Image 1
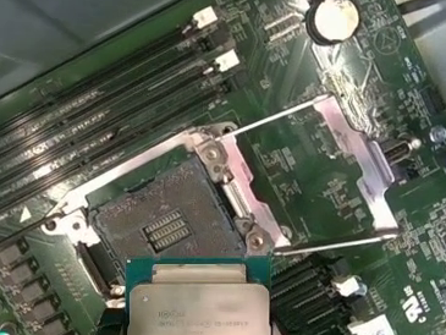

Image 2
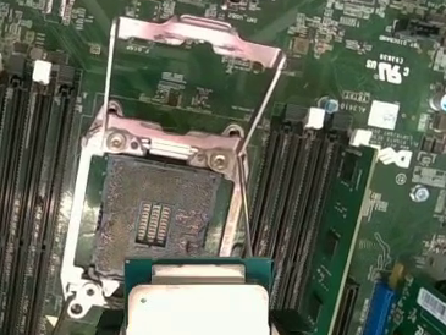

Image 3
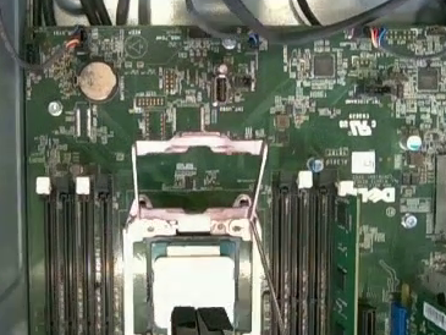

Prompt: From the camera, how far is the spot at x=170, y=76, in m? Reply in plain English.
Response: It's roughly 0.262 m from the lens.

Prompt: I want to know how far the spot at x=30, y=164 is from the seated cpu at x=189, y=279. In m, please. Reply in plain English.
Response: Straight line: 0.107 m.

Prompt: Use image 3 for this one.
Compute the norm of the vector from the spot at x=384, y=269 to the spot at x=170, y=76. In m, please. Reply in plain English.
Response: Around 0.162 m.

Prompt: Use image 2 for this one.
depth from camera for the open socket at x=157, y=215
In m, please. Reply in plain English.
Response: Estimated at 0.221 m.

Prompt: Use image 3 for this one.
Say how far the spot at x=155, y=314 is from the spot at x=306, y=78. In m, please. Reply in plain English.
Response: ~0.153 m

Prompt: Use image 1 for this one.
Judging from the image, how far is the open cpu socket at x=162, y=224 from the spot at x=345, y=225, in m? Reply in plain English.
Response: Looks like 0.089 m.

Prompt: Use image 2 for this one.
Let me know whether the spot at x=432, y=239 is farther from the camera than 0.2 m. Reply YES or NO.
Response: YES

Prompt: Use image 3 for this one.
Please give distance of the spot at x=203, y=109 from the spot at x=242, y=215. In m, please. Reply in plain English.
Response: 0.062 m

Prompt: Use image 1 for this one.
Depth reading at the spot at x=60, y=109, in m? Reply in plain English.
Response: It's roughly 0.216 m from the lens.

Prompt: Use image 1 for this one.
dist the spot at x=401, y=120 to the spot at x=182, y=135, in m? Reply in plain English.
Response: They're about 0.104 m apart.

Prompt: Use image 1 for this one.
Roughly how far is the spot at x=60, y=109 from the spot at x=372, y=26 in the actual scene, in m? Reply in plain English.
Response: I get 0.150 m.

